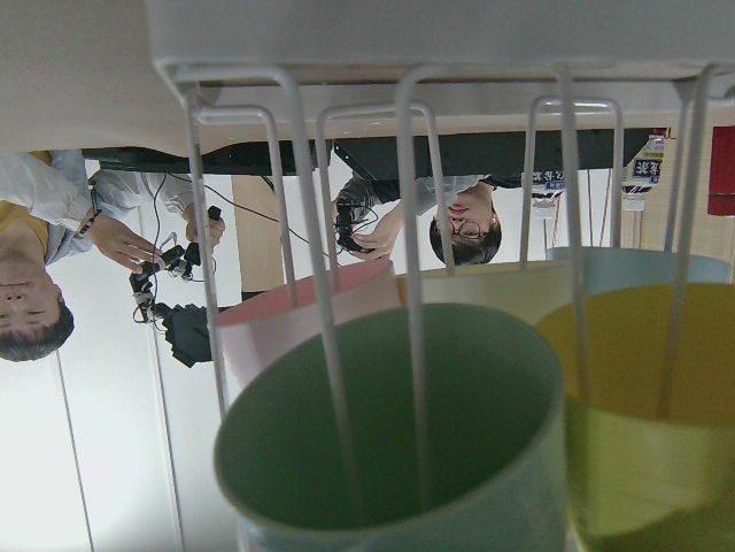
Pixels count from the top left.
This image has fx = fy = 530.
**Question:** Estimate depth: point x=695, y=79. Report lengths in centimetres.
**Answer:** 24.8

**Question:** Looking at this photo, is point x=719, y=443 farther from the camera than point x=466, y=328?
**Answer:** nope

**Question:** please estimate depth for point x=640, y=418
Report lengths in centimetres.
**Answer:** 10.6

